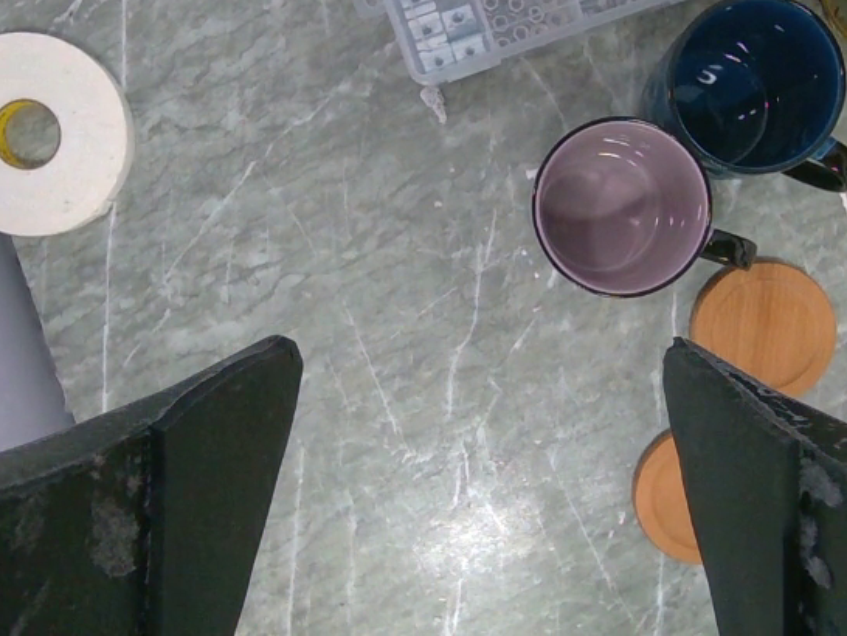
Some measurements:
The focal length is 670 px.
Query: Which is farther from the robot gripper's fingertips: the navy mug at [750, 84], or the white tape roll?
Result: the white tape roll
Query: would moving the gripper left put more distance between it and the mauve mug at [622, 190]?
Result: yep
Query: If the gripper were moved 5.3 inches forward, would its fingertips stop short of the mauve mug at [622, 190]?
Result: yep
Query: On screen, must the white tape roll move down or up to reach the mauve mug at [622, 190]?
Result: down
